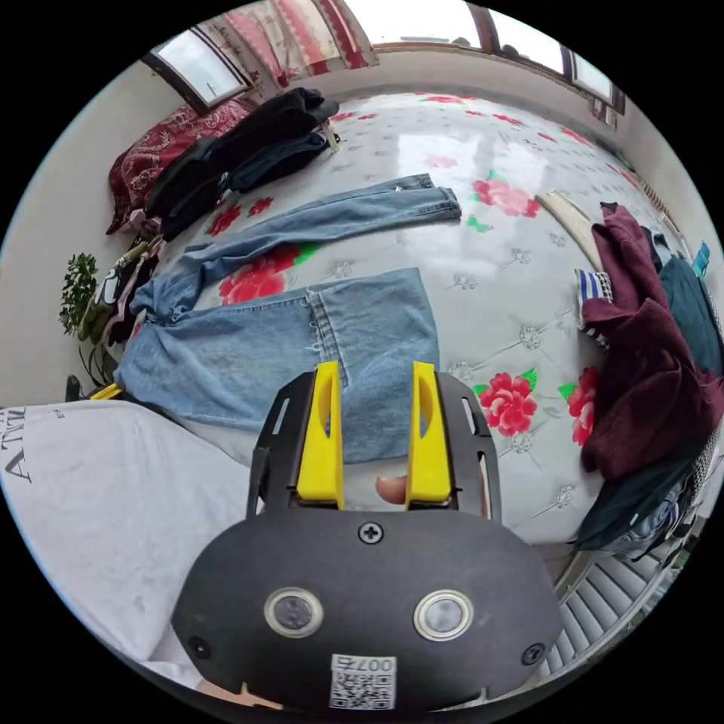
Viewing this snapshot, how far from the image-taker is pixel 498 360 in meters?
0.238

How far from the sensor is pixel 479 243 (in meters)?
0.276

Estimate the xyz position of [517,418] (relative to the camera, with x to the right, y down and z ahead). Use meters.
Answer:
(0.192, 0.062, 0.218)

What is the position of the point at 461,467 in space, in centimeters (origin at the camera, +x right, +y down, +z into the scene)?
(3.4, 3.4, 6.4)

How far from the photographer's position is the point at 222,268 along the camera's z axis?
1.250 feet

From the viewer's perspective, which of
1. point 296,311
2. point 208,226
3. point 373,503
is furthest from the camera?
point 208,226

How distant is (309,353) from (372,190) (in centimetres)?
36.1

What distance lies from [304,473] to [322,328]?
254 mm

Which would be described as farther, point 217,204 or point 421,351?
point 217,204

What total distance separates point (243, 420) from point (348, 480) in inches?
7.18

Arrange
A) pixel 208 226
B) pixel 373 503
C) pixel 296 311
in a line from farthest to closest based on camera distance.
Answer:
pixel 208 226 → pixel 296 311 → pixel 373 503

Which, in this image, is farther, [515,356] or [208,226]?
[208,226]

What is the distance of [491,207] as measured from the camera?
28.5 cm

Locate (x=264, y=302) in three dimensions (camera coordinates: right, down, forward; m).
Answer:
(-0.170, -0.112, 0.328)

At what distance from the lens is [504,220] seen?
0.274m

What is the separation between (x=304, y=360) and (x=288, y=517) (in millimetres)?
260

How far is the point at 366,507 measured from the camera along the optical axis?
23.1cm

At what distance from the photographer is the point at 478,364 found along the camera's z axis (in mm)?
243

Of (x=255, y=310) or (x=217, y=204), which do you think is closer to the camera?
(x=255, y=310)

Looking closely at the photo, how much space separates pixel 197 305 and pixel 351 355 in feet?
1.371

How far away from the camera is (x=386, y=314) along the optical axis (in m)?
0.280

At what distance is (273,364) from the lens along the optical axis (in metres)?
0.303

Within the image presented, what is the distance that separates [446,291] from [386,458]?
9.26 inches
